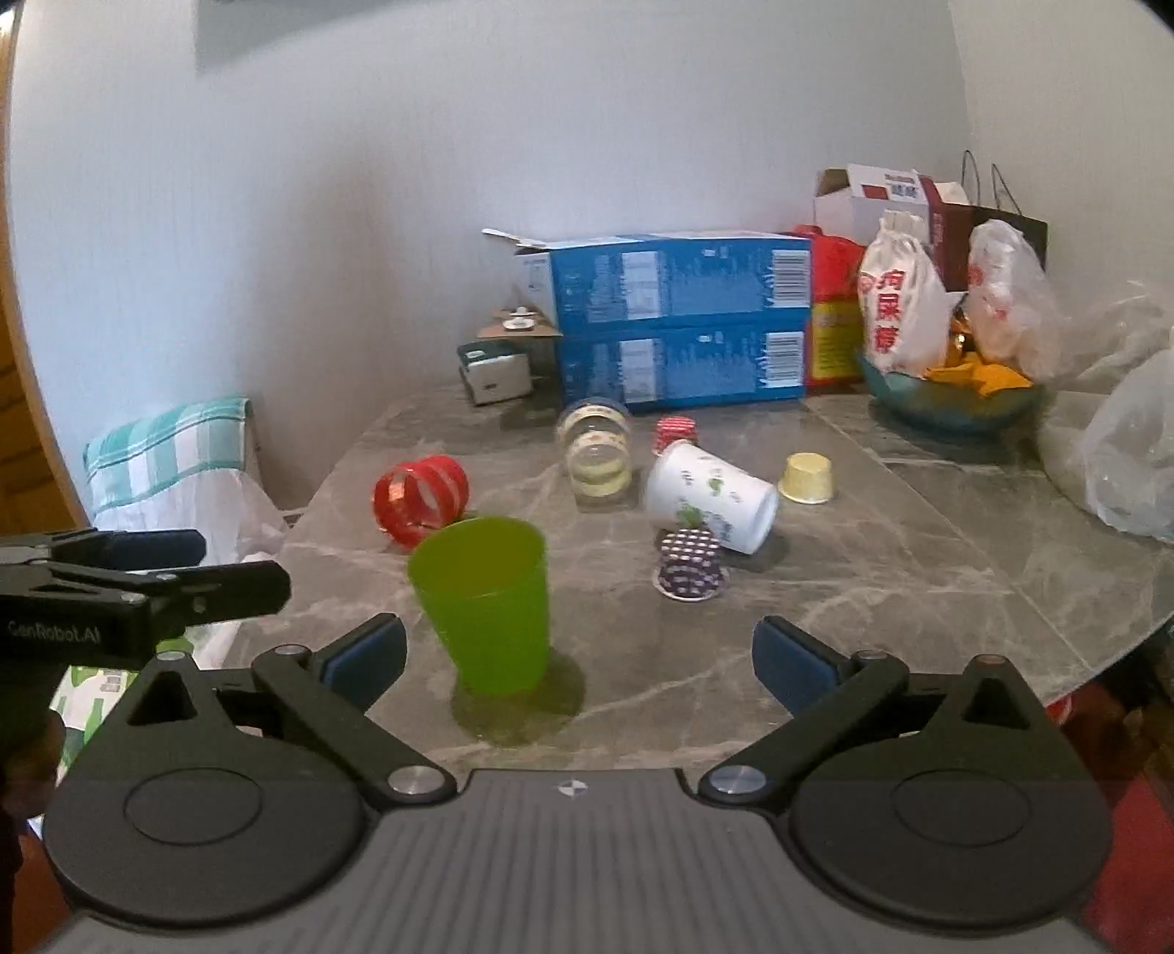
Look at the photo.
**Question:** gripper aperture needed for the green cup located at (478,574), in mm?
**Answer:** Roughly 64 mm

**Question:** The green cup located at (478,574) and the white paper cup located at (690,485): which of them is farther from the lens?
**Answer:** The white paper cup

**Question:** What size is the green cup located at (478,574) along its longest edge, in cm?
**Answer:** Roughly 10.2 cm

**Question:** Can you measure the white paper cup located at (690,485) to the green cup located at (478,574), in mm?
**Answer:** Roughly 166 mm

